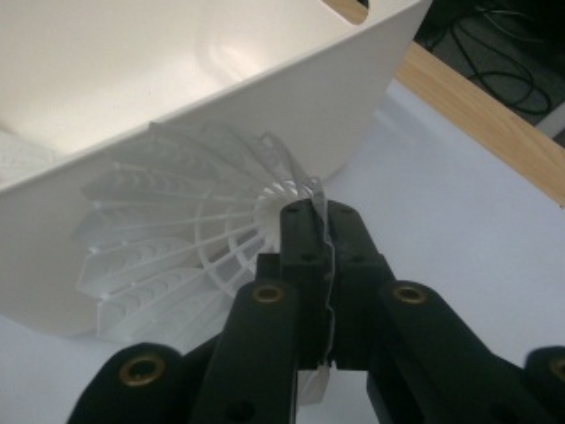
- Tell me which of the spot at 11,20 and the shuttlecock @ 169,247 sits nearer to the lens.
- The shuttlecock @ 169,247
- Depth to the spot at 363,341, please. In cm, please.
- Roughly 7.9 cm
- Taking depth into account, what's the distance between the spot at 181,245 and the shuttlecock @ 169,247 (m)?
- Roughly 0.005 m
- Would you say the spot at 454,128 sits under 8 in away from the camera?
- No
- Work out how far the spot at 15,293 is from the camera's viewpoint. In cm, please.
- Roughly 13.4 cm
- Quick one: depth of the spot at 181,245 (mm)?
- Roughly 142 mm
